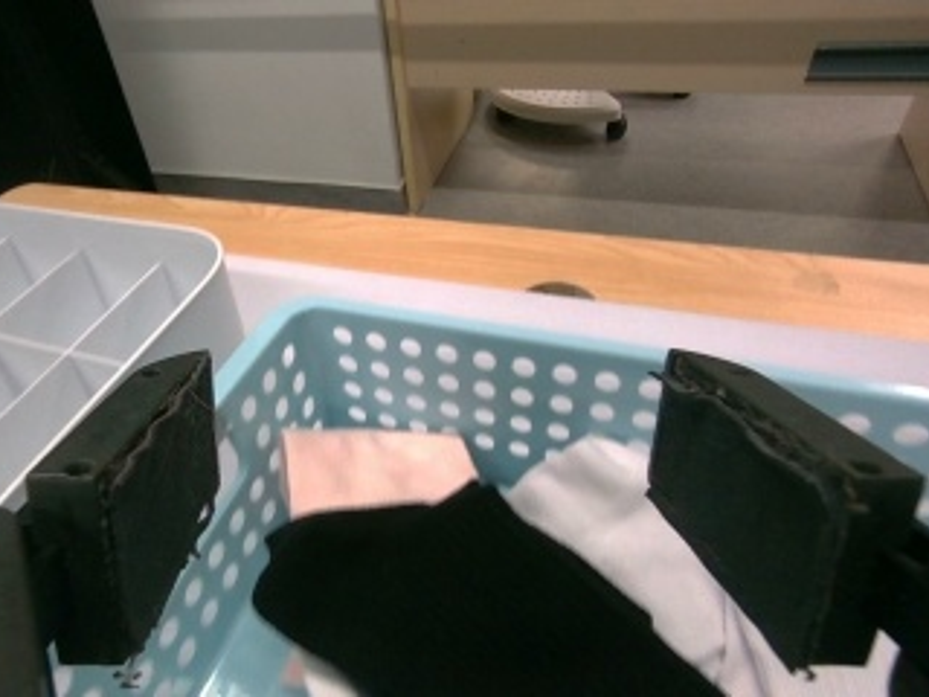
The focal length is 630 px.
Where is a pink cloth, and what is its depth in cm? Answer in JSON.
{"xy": [370, 469], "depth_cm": 25.4}
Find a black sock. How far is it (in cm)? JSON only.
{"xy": [451, 582], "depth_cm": 19.6}
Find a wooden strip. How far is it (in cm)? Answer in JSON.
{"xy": [672, 262], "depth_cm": 41.0}
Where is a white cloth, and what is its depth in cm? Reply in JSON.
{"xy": [622, 535], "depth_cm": 21.8}
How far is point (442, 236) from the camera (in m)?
0.465
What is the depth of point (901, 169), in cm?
146.4
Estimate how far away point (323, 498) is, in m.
0.238
